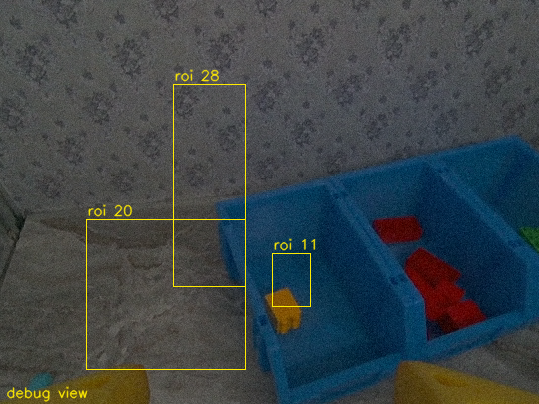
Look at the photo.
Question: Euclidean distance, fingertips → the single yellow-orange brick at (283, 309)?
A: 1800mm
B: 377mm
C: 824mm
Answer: B

